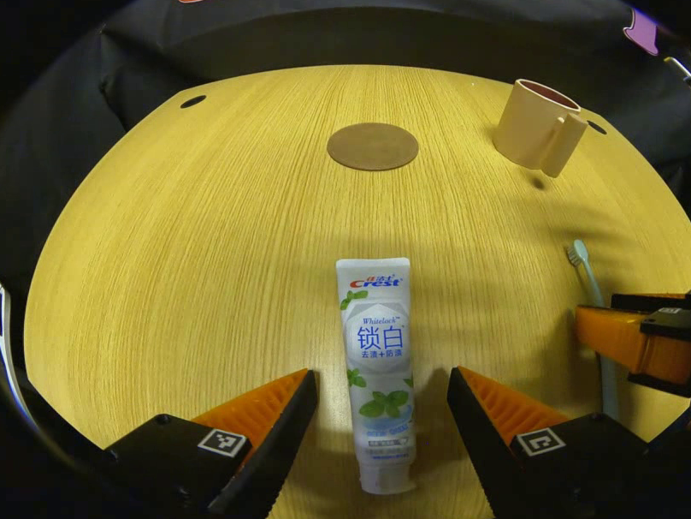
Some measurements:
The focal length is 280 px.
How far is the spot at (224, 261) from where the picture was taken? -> The spot at (224, 261) lies at roughly 19.3 cm from the camera.
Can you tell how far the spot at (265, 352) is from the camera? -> In camera coordinates, the spot at (265, 352) has a depth of 15.8 cm.
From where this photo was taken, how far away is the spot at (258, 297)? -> Measured from the camera, the spot at (258, 297) is 17.7 cm away.
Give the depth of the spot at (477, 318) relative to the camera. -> Looking through the camera, the spot at (477, 318) is about 15.8 cm away.
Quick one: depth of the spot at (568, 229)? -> From the lens, the spot at (568, 229) is about 18.9 cm away.
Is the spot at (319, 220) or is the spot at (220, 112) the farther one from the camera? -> Comparing the spot at (220, 112) and the spot at (319, 220), the more distant object is the spot at (220, 112).
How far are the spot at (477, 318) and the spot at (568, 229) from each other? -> Going straight from the spot at (477, 318) to the spot at (568, 229) covers 14.4 cm.
